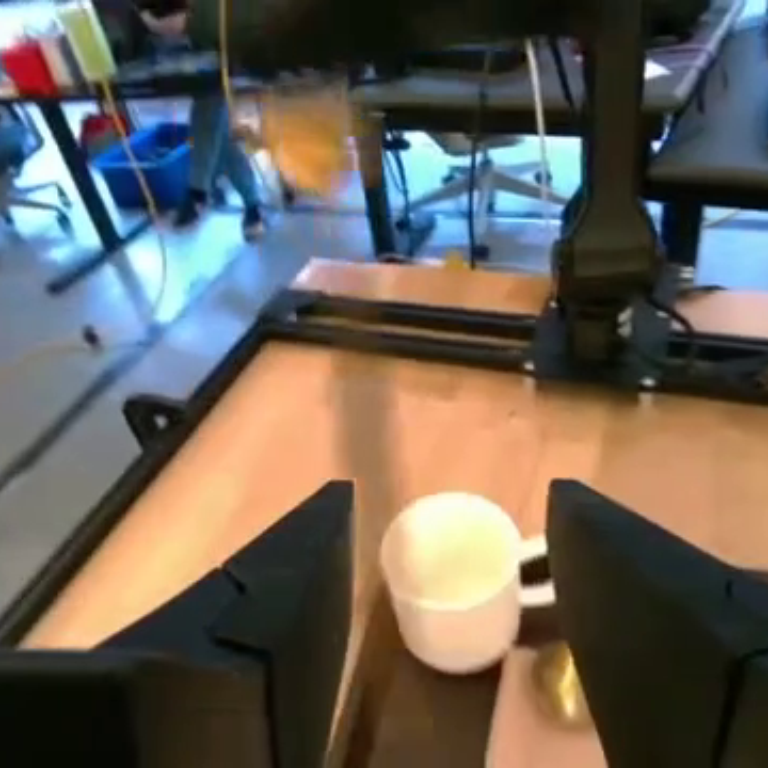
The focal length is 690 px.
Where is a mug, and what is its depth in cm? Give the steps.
Position in the image: (453, 581)
Endpoints: (453, 491), (453, 673)
Size in pixels = 673 − 491 = 182 px
True size ≈ 11.6 cm
Depth = focal length × true size / size in pixels = 690 × 11.6 / 182 = 44.0 cm
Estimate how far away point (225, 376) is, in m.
0.735
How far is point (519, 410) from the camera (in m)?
0.643
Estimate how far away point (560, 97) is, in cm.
84.6
